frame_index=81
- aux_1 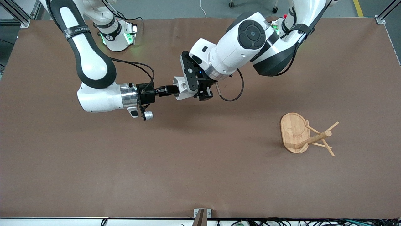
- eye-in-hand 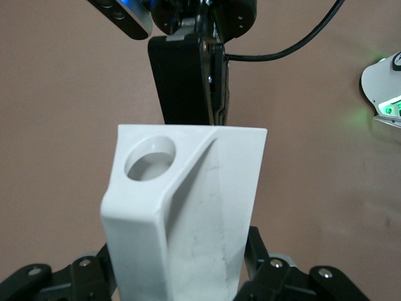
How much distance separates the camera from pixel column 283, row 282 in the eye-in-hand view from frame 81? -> 3.8 inches
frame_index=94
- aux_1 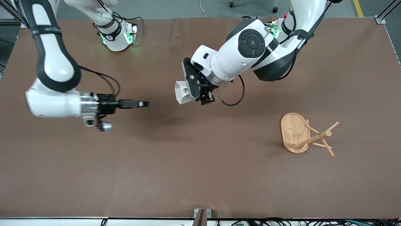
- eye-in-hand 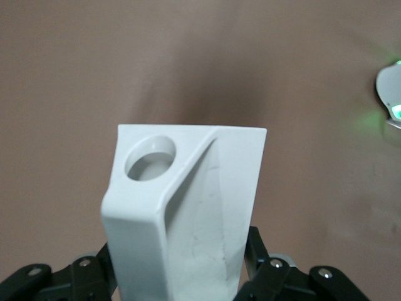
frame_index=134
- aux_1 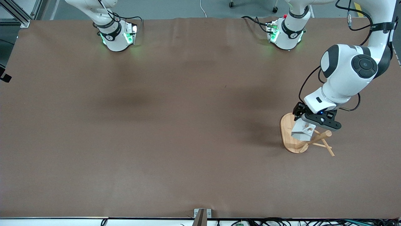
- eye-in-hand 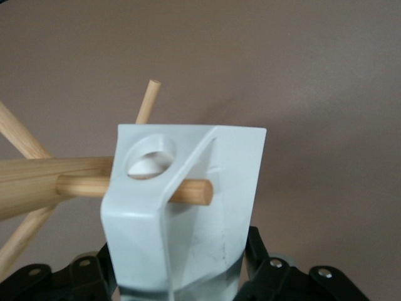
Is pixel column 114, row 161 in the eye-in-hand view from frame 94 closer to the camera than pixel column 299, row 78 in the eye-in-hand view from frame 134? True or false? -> true
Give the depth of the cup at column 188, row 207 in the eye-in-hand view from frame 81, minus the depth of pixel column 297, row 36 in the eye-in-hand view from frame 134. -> -9.6 inches
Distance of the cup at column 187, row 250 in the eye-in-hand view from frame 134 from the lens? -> 5.1 inches
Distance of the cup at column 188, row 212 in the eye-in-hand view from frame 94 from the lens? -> 4.8 inches
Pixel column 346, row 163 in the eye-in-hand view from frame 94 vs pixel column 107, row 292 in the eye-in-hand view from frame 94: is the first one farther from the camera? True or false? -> true
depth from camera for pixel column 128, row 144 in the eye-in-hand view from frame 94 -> 4.2 inches
